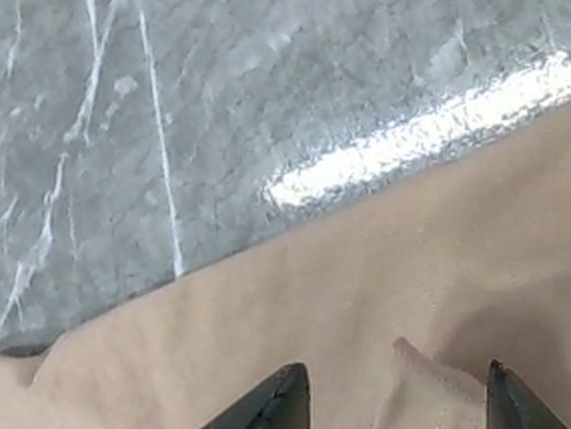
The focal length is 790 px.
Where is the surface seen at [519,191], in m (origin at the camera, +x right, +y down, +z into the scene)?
(0.050, -0.005, 0.164)

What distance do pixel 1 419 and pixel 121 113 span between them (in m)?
0.13

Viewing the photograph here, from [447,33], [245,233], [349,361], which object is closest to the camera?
[447,33]

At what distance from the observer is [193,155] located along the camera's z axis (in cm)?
24.0

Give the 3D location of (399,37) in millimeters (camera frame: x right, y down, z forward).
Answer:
(28, -43, 194)

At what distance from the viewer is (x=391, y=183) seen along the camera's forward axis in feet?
0.66

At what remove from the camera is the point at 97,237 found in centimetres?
27.2

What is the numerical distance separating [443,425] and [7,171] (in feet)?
0.61

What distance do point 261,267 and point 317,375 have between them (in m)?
0.03

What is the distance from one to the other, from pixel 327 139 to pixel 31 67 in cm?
11.4

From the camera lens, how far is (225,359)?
0.24 m

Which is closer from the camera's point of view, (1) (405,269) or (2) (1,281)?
(1) (405,269)

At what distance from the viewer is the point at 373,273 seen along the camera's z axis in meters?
0.20

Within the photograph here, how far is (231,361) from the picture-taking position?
23.7cm

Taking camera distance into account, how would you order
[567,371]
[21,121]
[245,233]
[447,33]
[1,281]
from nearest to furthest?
[567,371], [447,33], [245,233], [21,121], [1,281]

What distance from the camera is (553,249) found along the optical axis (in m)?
0.16

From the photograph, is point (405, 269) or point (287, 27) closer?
point (405, 269)

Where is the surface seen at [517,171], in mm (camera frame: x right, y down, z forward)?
(49, -9, 164)

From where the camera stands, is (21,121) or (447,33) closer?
(447,33)

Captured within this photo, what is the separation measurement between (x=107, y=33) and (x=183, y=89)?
0.03 m

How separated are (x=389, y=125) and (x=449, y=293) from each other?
0.154 ft

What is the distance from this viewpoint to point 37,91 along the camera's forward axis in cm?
27.4

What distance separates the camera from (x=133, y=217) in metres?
0.26
